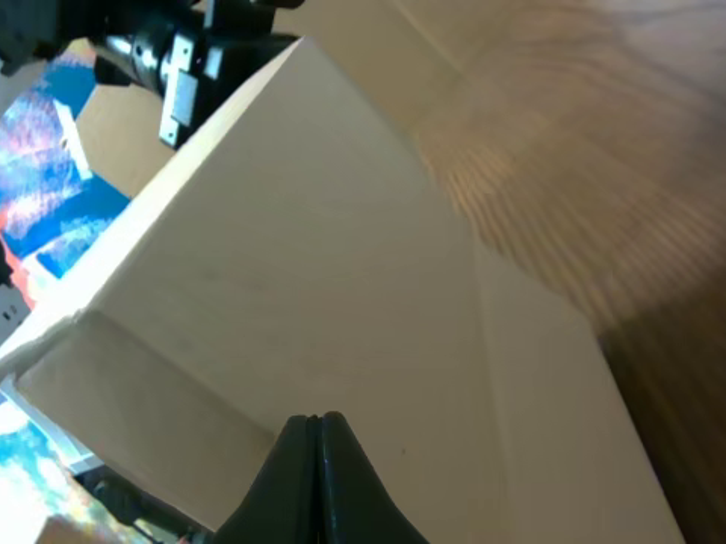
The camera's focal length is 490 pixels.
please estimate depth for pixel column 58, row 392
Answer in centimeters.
9.4 centimeters
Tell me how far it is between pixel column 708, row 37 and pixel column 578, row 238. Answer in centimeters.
20.3 centimeters
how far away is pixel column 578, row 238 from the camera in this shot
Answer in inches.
15.5 inches
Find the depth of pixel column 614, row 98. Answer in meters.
0.471 meters
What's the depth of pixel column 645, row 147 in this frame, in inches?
15.6 inches
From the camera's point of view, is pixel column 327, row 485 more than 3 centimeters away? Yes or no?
yes
